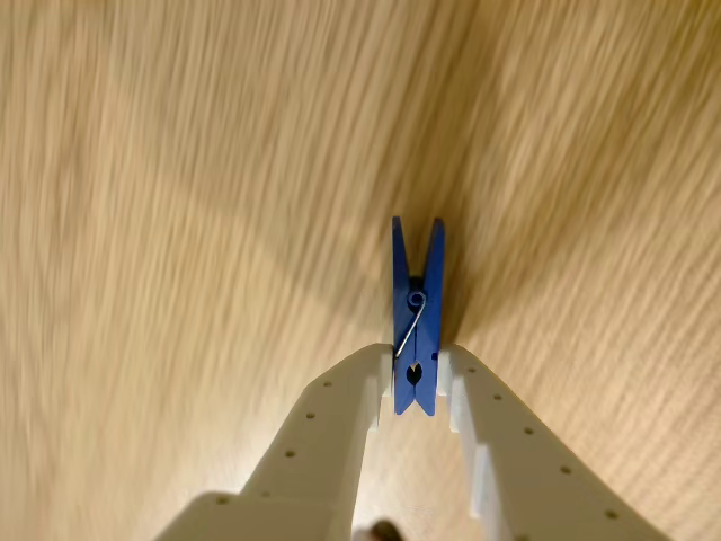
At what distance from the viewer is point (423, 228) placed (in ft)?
0.397

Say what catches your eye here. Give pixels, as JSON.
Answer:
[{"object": "blue peg", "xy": [433, 280]}]

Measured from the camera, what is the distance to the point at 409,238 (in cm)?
12.2
